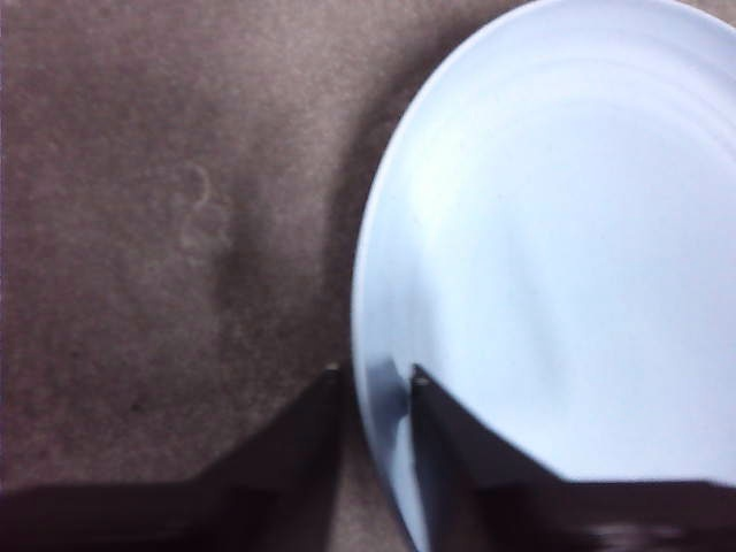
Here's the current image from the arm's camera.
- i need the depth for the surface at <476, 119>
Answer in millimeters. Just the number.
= 164
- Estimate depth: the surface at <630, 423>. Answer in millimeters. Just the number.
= 170
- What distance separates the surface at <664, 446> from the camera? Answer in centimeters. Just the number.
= 17.3
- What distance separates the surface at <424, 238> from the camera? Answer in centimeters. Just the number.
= 15.7
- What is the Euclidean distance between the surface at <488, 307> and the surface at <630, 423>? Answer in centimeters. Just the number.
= 6.2
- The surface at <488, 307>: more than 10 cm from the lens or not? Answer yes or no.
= Yes.
